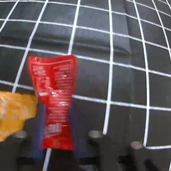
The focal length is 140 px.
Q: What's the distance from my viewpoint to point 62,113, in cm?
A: approx. 12.0 centimetres
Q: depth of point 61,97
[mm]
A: approx. 124 millimetres
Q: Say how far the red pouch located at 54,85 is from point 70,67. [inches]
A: approx. 0.9 inches
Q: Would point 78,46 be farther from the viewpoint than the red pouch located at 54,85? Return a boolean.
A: true
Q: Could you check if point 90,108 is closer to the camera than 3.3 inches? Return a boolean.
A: false
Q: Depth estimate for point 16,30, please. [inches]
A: approx. 6.2 inches
